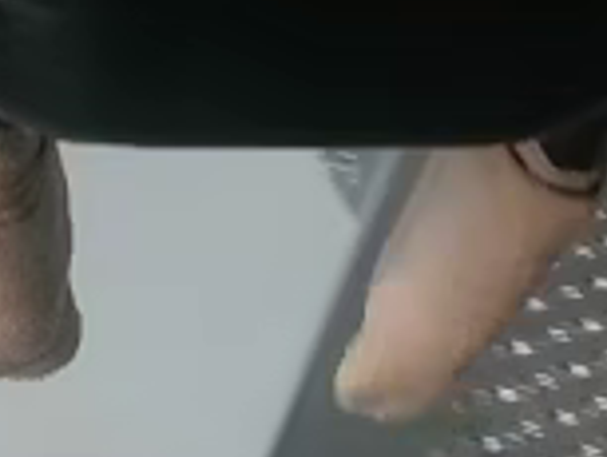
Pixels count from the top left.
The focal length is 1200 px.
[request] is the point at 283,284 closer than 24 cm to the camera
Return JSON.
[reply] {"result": false}
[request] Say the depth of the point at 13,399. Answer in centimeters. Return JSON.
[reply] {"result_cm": 37.7}
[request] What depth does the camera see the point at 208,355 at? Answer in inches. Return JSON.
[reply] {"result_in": 15.7}
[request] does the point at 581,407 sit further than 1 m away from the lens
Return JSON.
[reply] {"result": false}
